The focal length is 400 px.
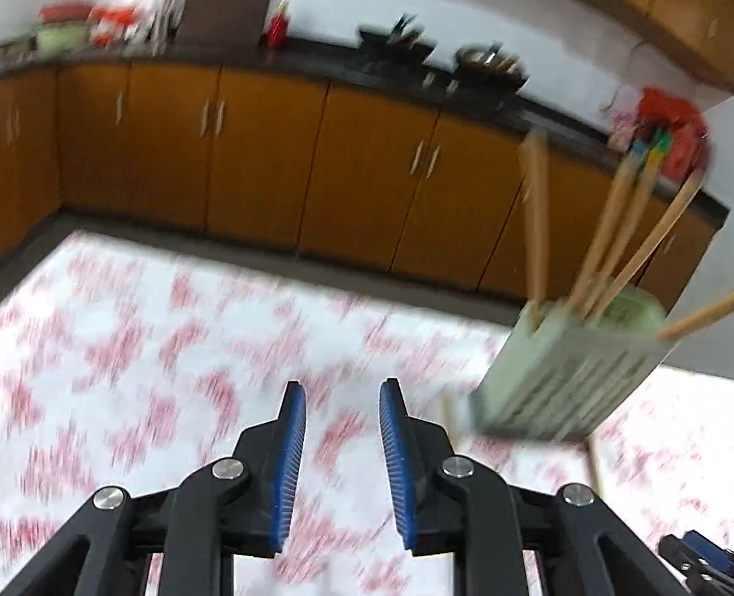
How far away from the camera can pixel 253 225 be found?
1489 mm

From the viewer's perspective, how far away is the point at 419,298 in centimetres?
160.5

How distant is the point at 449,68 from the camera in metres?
1.605

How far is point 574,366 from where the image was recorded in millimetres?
262

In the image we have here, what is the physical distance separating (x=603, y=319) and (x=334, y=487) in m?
0.258

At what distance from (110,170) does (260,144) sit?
66.7cm

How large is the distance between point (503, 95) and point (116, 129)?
61.24 inches

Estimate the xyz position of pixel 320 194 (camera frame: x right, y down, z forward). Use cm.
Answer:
(-16.8, -37.8, 141.0)

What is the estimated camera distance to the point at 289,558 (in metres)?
0.203

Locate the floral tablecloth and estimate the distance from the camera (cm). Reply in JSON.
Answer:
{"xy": [119, 390], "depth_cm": 25.7}

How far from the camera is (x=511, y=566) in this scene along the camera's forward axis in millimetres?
51

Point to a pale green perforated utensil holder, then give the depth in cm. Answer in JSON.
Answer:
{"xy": [571, 370], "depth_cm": 26.6}

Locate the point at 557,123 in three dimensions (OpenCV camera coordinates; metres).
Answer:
(0.976, -0.870, 1.712)

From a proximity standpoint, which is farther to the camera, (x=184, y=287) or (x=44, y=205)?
(x=44, y=205)

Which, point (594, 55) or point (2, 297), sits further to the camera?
point (594, 55)

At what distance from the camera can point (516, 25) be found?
1.457 m

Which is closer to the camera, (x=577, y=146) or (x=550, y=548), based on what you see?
(x=550, y=548)

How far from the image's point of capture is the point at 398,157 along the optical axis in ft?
4.348

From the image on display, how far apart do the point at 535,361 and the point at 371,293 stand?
4.239 ft
